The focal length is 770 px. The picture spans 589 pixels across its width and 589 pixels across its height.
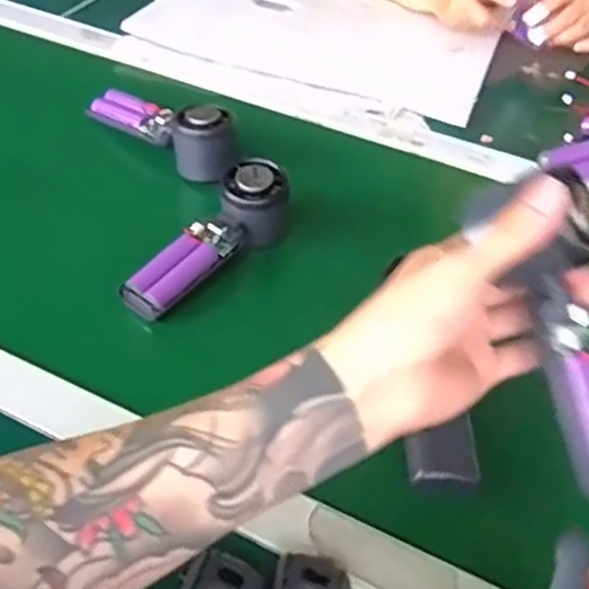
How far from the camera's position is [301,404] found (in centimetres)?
35.7

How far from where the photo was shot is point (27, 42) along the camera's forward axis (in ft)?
2.934

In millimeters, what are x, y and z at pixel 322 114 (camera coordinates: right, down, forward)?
(28, -184, 777)

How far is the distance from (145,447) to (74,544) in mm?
47

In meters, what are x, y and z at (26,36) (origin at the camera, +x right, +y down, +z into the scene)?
(-0.326, -0.314, 0.887)

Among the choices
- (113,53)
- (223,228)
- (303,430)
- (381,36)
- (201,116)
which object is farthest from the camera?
(381,36)

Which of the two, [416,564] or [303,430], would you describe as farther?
[416,564]

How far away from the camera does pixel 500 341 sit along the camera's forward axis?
44.2cm

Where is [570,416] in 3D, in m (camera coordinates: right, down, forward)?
(0.136, 0.059, 0.407)

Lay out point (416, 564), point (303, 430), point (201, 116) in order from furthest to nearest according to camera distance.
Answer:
point (201, 116)
point (416, 564)
point (303, 430)

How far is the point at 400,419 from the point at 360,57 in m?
0.605

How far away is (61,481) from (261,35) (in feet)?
2.267

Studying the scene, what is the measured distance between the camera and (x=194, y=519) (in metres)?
0.337

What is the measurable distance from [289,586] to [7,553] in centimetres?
17.1

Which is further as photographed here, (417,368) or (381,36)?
(381,36)

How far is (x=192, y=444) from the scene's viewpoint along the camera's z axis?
1.108ft

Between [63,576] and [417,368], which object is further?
[417,368]

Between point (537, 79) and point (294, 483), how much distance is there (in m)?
0.709

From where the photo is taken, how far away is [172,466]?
1.088ft

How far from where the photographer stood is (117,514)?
0.321 m

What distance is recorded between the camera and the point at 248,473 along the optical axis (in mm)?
344

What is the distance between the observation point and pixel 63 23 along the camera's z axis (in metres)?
0.864

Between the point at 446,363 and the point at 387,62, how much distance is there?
1.872 ft
